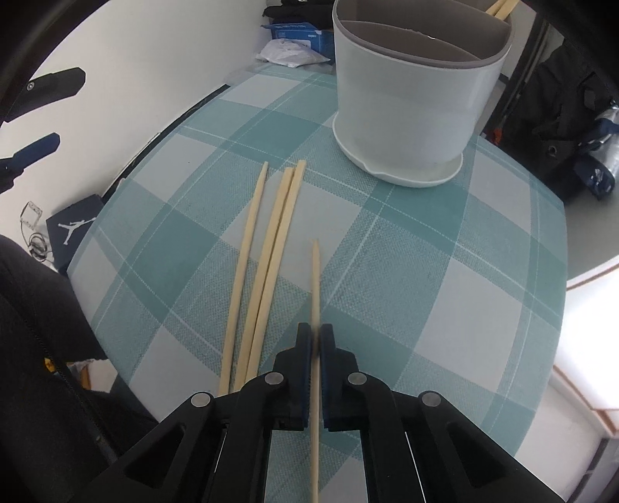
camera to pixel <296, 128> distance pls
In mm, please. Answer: 193 millimeters
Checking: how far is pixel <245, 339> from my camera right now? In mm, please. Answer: 130 millimeters
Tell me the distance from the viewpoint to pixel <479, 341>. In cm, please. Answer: 12.5 centimeters
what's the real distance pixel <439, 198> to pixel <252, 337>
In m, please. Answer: 0.167 meters
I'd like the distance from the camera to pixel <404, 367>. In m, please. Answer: 0.124 meters
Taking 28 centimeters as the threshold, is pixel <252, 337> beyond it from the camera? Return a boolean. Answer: false
